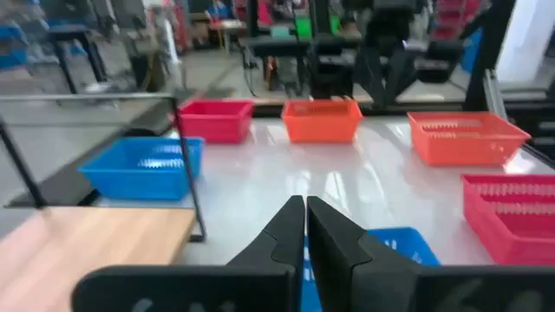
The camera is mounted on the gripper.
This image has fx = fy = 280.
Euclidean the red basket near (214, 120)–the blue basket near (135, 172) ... 20.2 cm
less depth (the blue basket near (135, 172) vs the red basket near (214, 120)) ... The blue basket
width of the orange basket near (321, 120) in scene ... 13.9 cm
